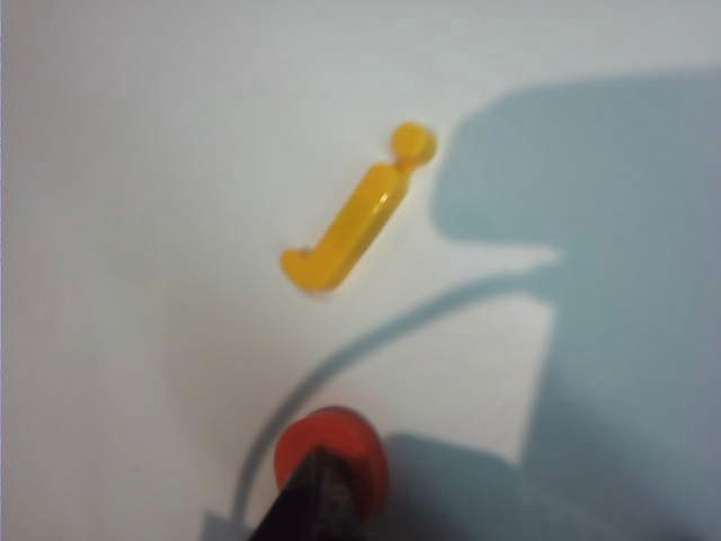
1. How far must the fingertips go to be at the yellow letter? Roughly is fine. Reply in plain English.
4 centimetres.
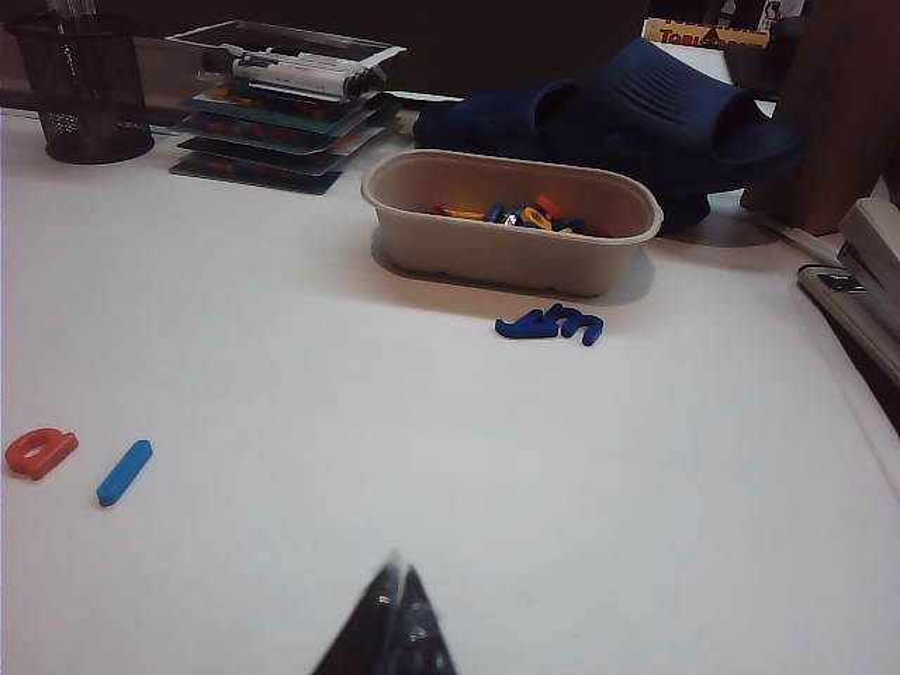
2. How far must the fingertips go to be at the tray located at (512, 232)? Roughly is fine. Reply in plain English.
30 centimetres.
